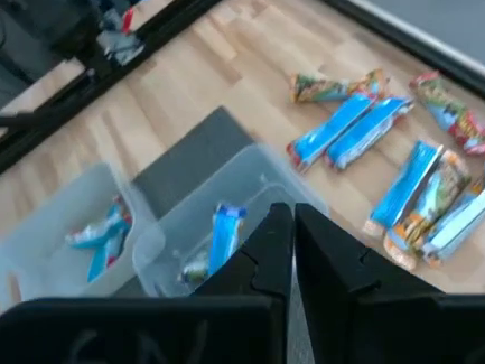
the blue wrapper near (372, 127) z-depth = 44 cm.
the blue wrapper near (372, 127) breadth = 3 cm.
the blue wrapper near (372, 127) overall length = 12 cm.
